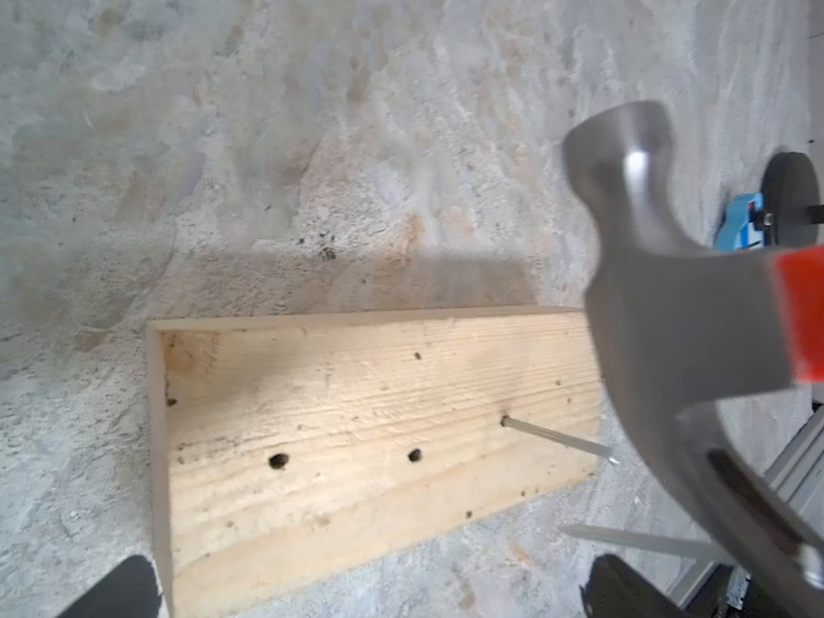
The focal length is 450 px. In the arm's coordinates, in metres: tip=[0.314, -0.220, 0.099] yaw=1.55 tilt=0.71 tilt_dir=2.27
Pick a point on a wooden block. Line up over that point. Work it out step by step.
Wooden block: pixel (340, 435)
Spot straight below the gripper: (288, 492)
Gap right in the picture ≈ 0.017 m
Gap up in the picture ≈ 0.013 m
Picture right, in the arm's axes = (cos(yaw), sin(yaw)) = (cos(1.55), sin(1.55)) = (0.021, 1.000)
Picture up, in the arm's axes = (-sin(yaw), cos(yaw)) = (-1.000, 0.021)
Move = gap right × picture right + gap up × picture up = 0.017 × (0.021, 1.000) + 0.013 × (-1.000, 0.021) = (-0.013, 0.017) m
Target = tip + move = (0.314, -0.220) + (-0.013, 0.017) = (0.301, -0.203) m
Distance to move = √((-0.013)² + 0.017²) = 0.021 m
Lined up to begin with (within 0.02 m)? 0.021 ≥ 0.02, so no
